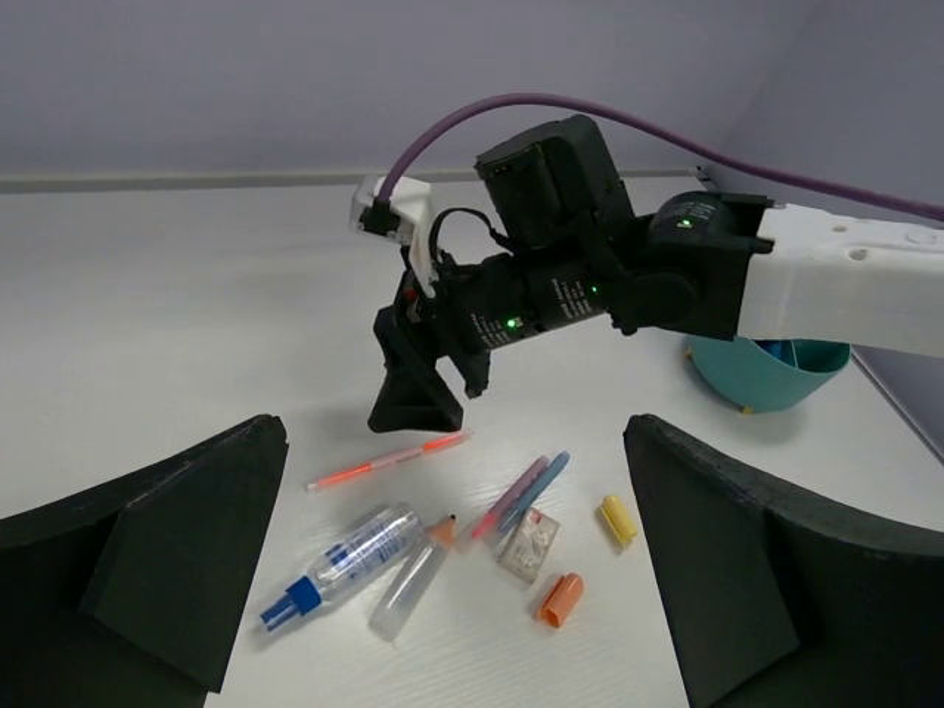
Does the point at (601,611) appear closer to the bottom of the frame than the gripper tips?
Yes.

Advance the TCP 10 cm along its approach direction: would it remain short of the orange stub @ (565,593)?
no

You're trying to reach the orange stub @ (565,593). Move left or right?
The answer is right.

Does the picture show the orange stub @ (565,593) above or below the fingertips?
The orange stub @ (565,593) appears below the fingertips in the picture.

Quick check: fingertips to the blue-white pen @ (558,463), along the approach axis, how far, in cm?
Something like 17.6 cm.

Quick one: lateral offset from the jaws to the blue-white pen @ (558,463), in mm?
Something like 81 mm right.

